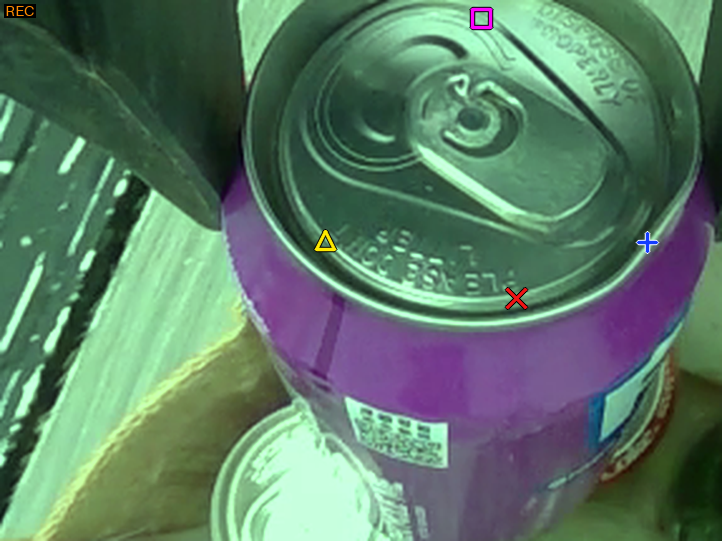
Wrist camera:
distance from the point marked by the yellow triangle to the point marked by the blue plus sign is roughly 37 mm
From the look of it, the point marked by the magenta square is 126 mm from the camera.
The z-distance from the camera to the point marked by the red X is 109 mm.
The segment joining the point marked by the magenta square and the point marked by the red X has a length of 39 mm.
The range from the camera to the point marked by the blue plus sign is 110 mm.
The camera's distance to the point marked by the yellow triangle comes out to 114 mm.
